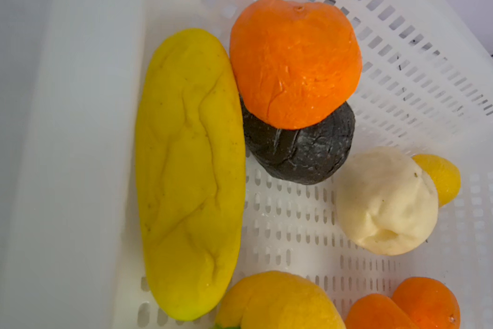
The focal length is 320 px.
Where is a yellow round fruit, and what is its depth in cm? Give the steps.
Pixel: (435, 165)
Endpoints: (430, 154), (454, 197)
Span in the image = sqrt((454 - 430)^2 + (197 - 154)^2) = 49 px
Actual span ≈ 3.9 cm
Depth = focal length * actual span / span in the image = 320 * 3.9 / 49 = 25.5 cm
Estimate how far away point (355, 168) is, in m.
0.209
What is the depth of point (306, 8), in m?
0.143
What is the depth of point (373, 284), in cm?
27.0
